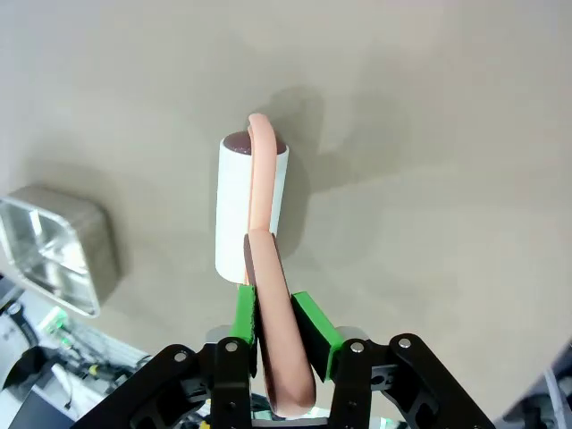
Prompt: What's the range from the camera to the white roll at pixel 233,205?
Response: 7.5 in

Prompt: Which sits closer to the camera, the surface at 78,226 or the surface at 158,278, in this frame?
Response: The surface at 78,226

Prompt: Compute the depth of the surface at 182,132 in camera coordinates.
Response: 9.4 in

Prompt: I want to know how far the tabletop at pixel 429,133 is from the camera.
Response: 7.7 in

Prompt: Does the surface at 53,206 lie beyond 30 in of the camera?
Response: No

